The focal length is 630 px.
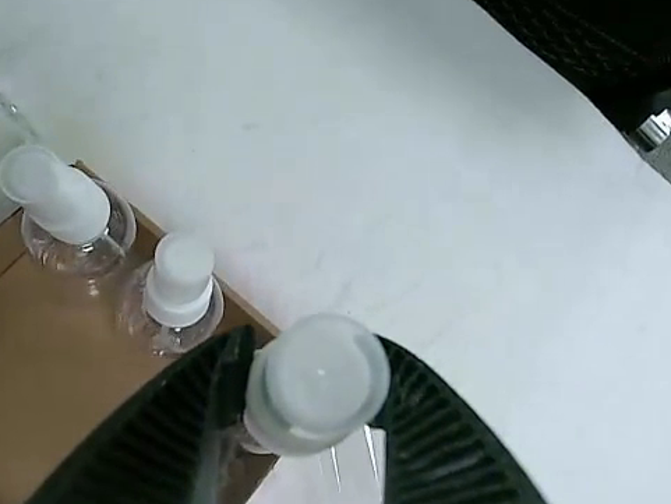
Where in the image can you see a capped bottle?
(318, 387)

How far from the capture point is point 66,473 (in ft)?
0.293

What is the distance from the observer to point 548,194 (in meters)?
0.428

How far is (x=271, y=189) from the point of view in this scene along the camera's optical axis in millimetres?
364

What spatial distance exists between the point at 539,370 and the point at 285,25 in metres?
0.265

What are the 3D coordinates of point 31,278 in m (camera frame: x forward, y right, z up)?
(0.312, -0.151, -0.013)

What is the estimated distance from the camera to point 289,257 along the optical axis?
35.7 cm

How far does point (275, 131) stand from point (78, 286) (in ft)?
0.463

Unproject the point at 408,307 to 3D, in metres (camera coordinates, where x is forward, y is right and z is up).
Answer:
(0.374, 0.043, -0.033)

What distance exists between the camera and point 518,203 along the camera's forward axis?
1.372 ft

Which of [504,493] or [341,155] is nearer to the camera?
[504,493]

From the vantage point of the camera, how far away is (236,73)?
1.231 feet

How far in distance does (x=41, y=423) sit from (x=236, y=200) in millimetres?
151

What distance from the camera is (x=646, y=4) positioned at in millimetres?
470

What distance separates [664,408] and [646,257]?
10.2 cm

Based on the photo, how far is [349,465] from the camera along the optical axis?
338 mm

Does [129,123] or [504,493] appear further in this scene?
[129,123]

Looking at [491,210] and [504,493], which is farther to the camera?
[491,210]
